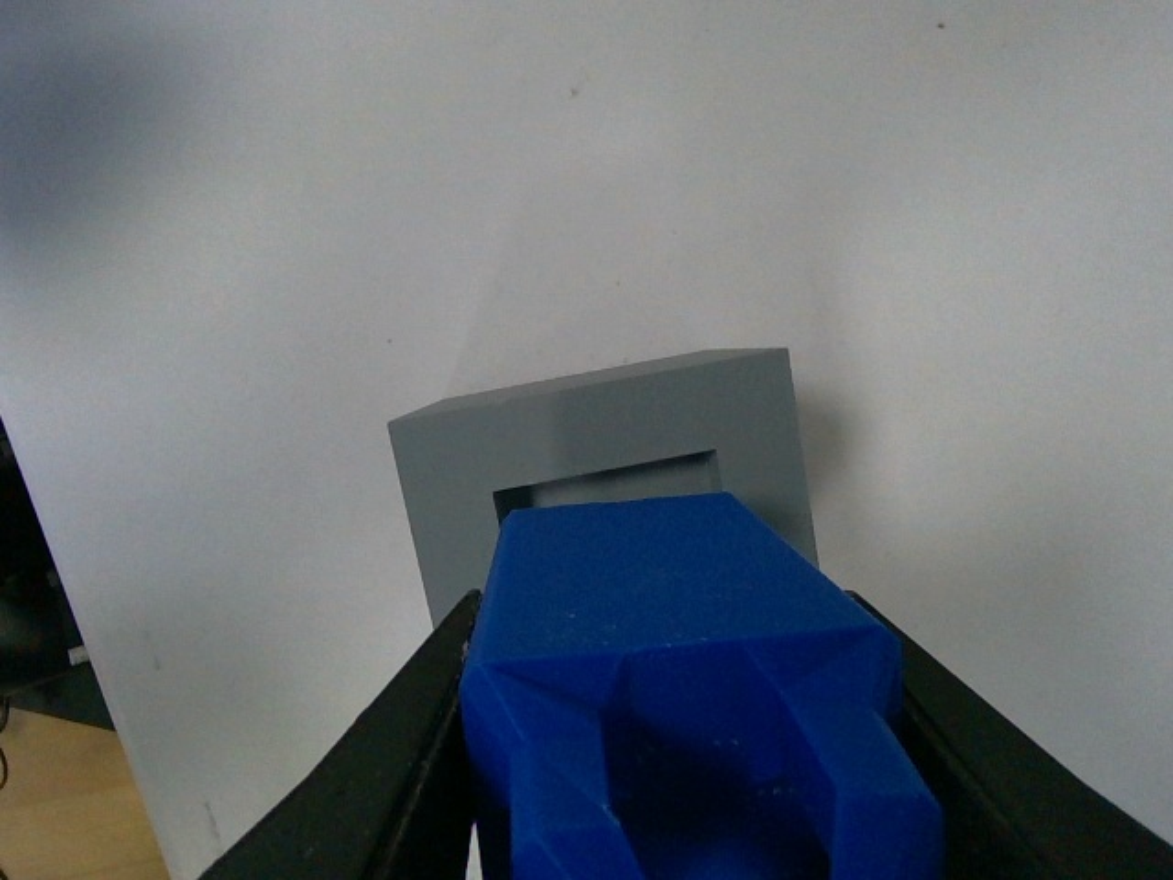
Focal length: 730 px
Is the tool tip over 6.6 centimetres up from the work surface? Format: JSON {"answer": true}
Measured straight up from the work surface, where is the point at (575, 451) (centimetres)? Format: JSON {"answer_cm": 8.5}
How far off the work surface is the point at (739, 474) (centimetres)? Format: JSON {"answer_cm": 8.1}
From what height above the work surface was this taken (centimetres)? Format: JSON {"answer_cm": 24.0}
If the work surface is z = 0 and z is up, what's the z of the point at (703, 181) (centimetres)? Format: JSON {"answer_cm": 0.0}
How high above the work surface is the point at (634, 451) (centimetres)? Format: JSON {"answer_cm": 8.5}
